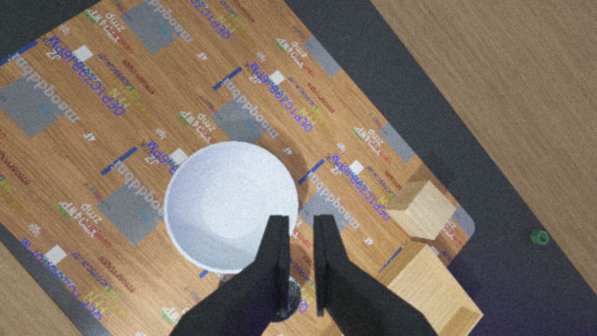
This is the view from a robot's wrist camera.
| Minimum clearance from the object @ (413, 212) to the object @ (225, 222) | 12.6 centimeters |
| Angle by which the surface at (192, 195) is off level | 39 deg |
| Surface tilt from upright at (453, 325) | 0 deg |
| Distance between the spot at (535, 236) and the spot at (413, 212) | 23.6 centimeters |
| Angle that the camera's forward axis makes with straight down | 14 deg |
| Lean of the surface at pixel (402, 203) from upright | 0 deg |
